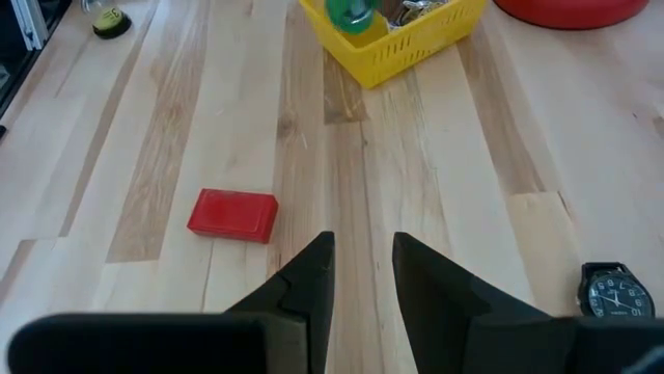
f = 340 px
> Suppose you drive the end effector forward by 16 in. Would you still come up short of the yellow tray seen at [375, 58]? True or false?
false
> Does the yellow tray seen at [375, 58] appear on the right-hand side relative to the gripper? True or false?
true
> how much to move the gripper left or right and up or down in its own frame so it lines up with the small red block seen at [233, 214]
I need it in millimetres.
Go 85 mm left and 52 mm down.
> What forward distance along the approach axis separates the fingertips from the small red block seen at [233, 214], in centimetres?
13.4 cm along the approach axis.
